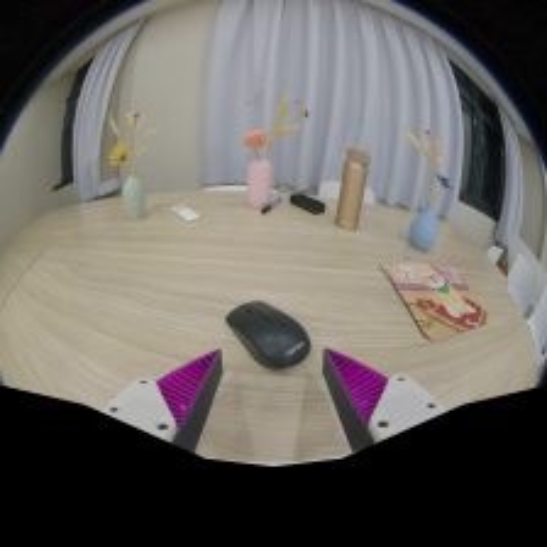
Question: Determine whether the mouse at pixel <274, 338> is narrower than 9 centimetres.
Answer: Yes

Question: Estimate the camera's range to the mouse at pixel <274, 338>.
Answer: 21.0 centimetres or so.

